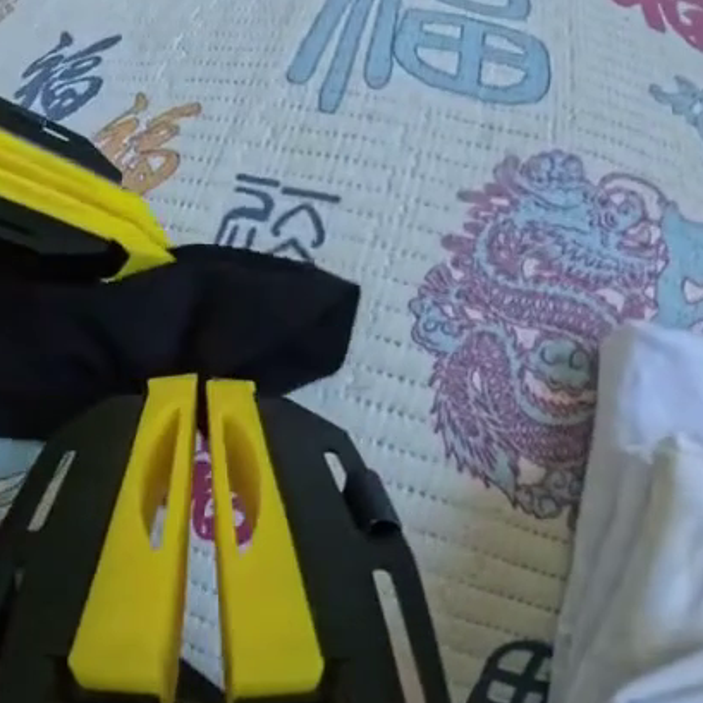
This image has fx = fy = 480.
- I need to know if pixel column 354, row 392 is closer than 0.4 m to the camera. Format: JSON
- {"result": true}
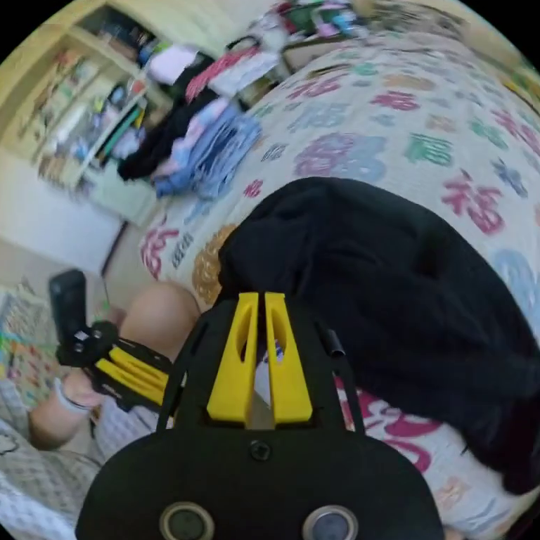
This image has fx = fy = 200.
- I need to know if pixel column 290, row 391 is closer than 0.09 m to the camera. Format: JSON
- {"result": true}
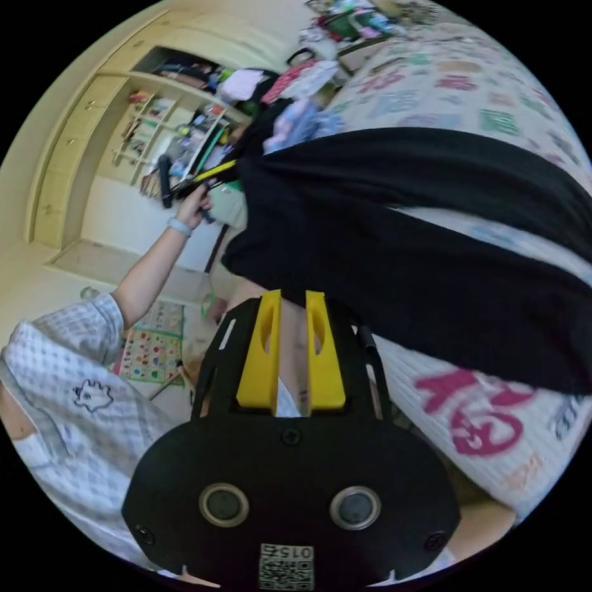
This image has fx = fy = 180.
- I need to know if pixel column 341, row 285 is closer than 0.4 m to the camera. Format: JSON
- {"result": true}
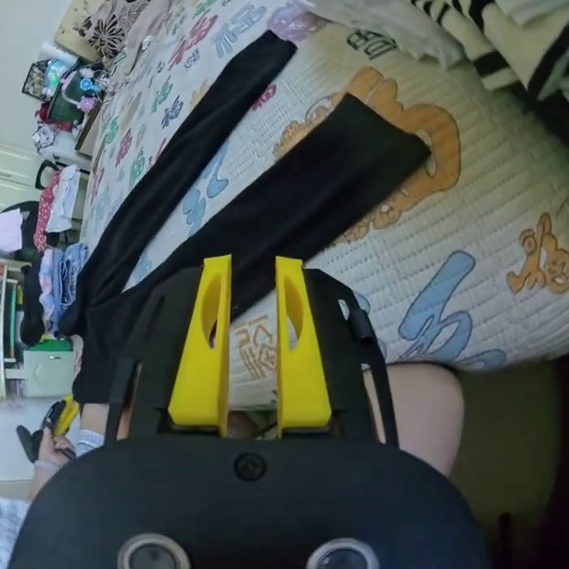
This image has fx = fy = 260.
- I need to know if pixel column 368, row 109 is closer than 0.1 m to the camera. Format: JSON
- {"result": false}
